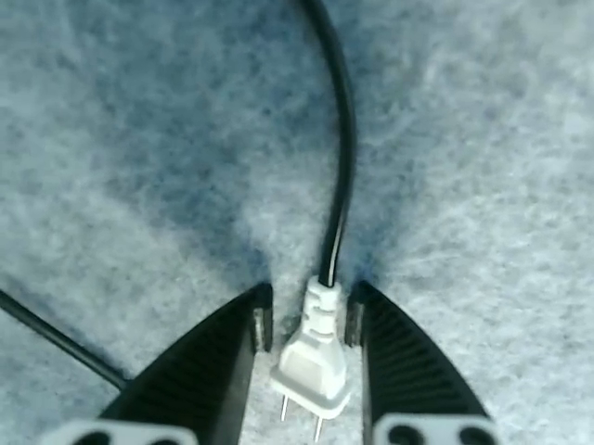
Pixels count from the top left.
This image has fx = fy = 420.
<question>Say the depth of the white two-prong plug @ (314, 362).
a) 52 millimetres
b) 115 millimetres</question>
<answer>b</answer>
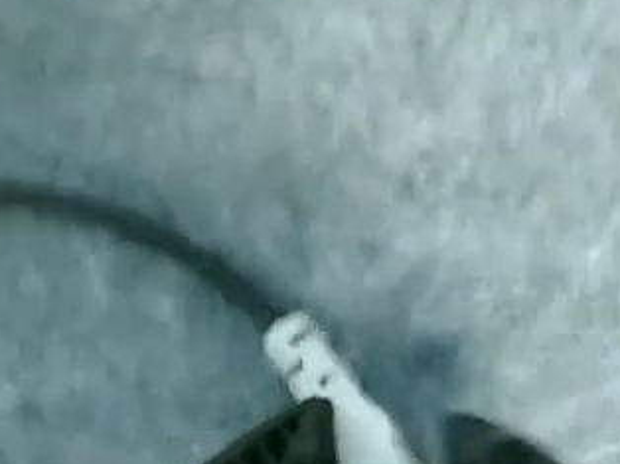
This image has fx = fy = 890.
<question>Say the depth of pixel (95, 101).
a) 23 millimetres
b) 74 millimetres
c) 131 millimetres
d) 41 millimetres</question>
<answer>c</answer>
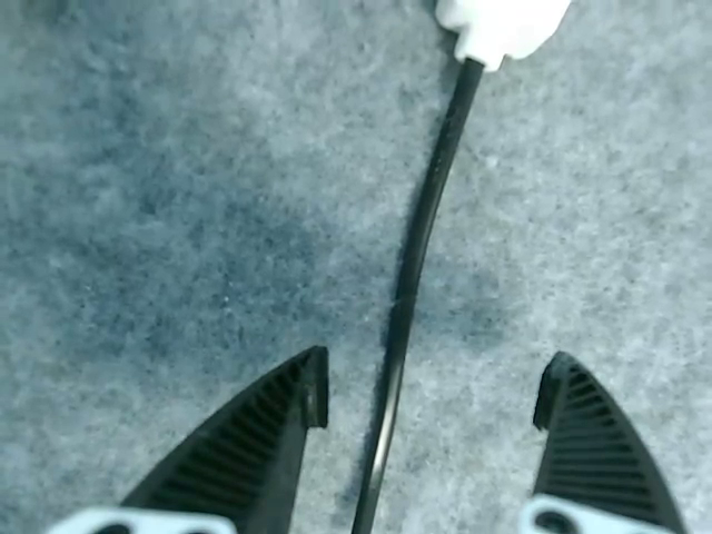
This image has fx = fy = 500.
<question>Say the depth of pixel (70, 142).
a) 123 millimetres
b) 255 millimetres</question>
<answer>a</answer>
